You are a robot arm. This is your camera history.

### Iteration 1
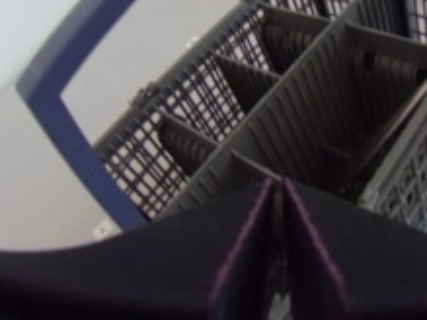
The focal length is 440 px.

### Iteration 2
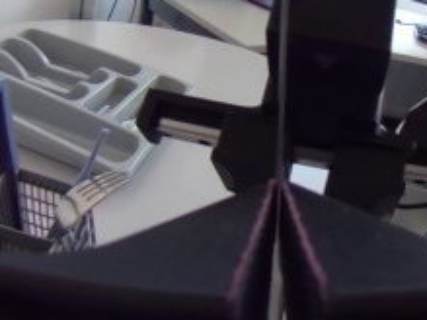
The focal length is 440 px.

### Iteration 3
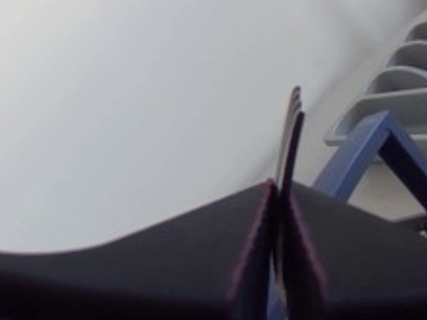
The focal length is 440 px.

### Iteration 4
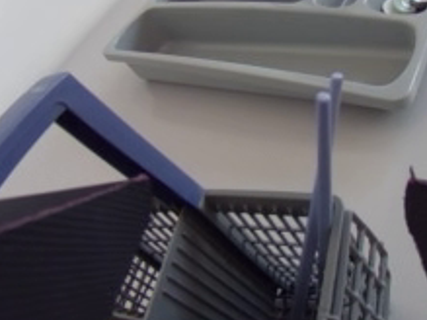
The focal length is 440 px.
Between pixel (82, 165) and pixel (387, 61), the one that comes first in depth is pixel (387, 61).
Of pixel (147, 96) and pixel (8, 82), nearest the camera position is pixel (147, 96).
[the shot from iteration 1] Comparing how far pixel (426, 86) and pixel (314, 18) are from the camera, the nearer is pixel (426, 86).
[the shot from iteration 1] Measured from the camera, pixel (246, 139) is 8.6 in away.
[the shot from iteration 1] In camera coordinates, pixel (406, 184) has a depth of 7.3 in.
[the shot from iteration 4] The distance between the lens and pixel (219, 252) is 8.4 in.
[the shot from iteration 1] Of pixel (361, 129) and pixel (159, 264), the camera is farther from pixel (361, 129).
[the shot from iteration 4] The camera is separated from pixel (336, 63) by 15.0 in.
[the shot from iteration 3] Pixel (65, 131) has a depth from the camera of 26.2 in.
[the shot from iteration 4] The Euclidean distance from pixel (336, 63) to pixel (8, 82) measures 20.4 in.
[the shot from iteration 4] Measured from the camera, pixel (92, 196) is 3.3 in away.
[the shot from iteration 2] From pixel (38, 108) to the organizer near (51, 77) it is 5.4 in.
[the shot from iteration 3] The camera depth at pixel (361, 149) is 7.3 in.
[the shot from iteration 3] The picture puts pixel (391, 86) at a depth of 24.0 in.
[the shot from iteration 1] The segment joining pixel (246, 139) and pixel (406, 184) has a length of 3.2 in.
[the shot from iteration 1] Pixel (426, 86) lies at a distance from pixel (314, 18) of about 3.5 in.
